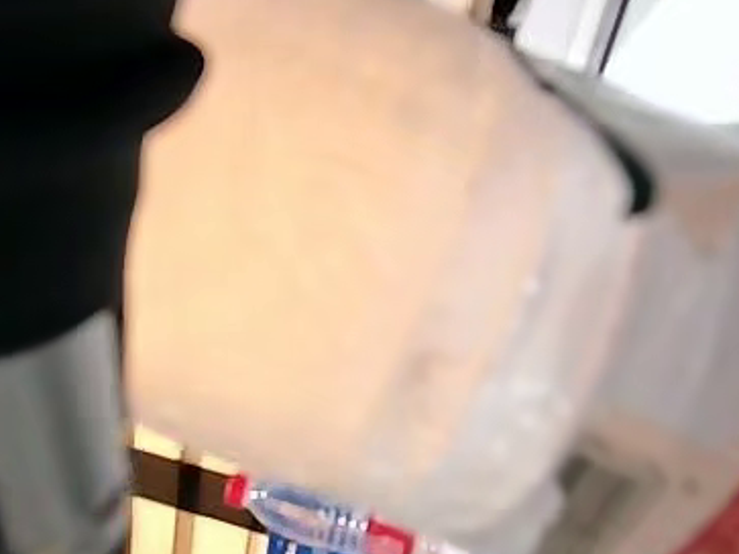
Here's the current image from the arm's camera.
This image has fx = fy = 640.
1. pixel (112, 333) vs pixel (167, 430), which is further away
Pixel (167, 430).
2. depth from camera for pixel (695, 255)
8.6cm.
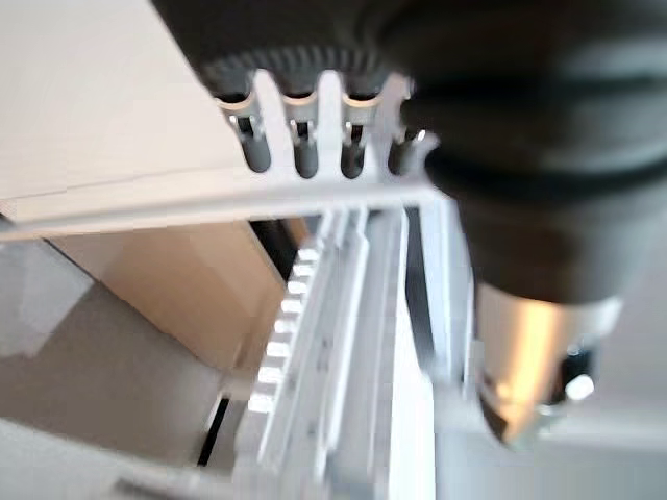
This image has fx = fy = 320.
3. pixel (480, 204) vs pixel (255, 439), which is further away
Pixel (255, 439).
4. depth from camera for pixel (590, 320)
7.6cm.
